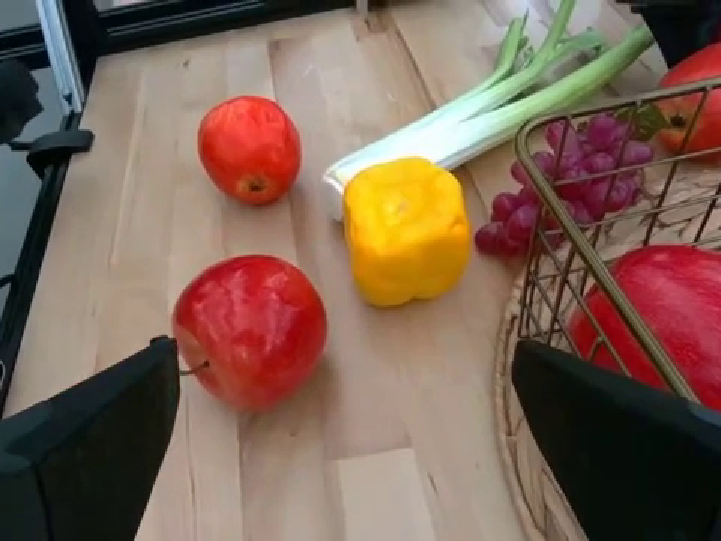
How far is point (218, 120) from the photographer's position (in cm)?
32.1

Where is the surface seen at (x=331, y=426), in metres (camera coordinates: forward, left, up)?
(0.265, 0.017, -0.085)

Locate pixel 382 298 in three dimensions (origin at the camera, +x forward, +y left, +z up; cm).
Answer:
(28.6, -1.2, -1.6)

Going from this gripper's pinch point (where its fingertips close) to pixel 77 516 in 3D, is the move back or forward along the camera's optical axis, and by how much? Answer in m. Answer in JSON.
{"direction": "back", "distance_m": 0.047}

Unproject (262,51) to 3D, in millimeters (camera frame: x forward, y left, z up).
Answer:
(506, 104, 231)

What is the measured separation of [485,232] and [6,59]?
561mm

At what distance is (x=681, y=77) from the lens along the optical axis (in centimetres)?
34.7

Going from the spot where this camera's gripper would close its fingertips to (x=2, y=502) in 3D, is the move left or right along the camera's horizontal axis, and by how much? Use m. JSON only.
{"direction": "left", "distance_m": 0.038}

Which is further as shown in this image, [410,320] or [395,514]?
[410,320]

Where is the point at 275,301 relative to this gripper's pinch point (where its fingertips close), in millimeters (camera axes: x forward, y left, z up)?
(130, 41, 4)

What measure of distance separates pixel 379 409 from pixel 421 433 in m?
0.025

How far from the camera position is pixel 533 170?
0.598 feet

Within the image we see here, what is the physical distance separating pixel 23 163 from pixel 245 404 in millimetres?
376

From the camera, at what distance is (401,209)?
263 millimetres

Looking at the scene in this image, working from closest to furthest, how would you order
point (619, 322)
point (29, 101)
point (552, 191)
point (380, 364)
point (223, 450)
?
1. point (552, 191)
2. point (619, 322)
3. point (223, 450)
4. point (380, 364)
5. point (29, 101)

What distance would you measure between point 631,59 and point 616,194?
0.594 ft

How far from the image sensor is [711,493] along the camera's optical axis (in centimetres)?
6.7

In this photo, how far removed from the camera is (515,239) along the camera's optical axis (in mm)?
304

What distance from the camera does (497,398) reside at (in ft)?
0.876

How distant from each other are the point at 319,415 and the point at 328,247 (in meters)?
0.121

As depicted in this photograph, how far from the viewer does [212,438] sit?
0.262 m

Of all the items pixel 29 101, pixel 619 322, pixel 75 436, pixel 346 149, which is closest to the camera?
pixel 75 436

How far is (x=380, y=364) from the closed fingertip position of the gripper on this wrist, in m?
0.181

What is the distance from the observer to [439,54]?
0.480 meters

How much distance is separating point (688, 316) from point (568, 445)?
5.56 inches

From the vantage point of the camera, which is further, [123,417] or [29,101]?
[29,101]

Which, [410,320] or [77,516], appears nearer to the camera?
[77,516]
